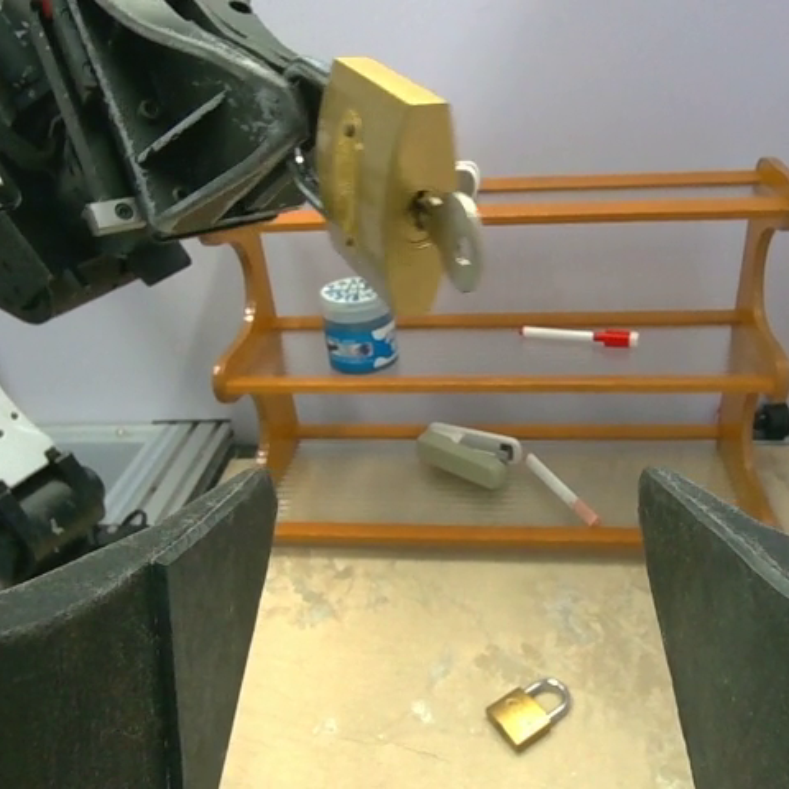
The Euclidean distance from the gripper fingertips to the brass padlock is 412 mm.
